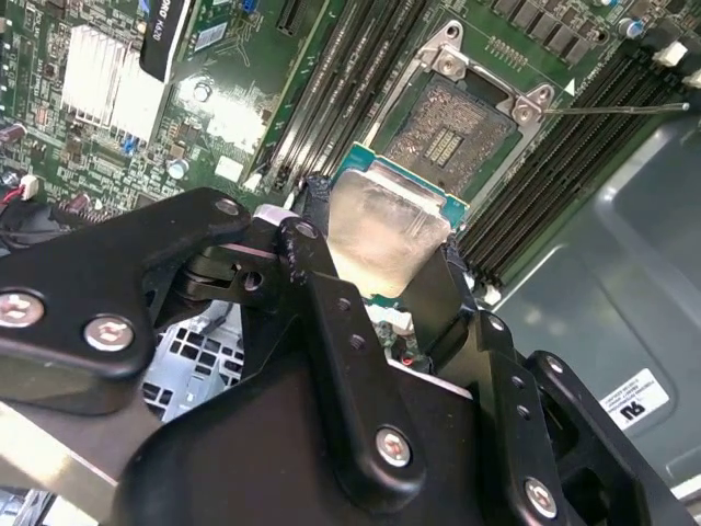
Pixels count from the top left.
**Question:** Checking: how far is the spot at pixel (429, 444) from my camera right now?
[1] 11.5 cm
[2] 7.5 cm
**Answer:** 2

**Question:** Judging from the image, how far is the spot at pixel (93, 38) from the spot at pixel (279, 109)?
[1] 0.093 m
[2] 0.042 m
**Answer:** 1

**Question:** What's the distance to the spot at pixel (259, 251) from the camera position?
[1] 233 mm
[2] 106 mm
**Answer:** 2

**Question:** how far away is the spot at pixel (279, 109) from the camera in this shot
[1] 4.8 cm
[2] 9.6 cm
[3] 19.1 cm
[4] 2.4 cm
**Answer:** 3

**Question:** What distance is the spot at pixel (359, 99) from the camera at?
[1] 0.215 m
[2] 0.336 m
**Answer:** 1

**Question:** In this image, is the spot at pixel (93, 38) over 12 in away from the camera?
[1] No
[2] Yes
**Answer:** 1

